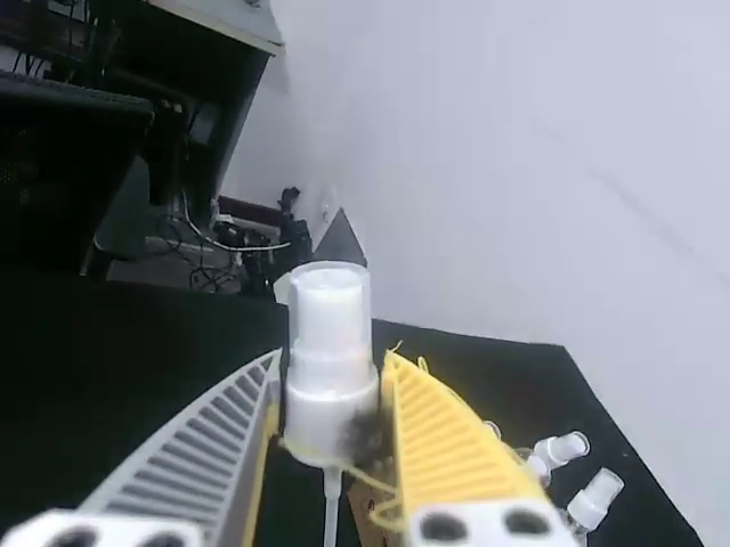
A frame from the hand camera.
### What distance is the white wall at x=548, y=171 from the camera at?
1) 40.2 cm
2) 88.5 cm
2

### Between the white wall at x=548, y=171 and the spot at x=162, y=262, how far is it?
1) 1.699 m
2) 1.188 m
2

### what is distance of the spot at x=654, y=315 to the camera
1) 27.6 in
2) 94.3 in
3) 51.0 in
1

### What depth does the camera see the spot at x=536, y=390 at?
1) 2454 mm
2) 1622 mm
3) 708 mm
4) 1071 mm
3

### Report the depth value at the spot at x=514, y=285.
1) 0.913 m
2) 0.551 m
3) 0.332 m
1

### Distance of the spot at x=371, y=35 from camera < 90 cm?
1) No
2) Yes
1

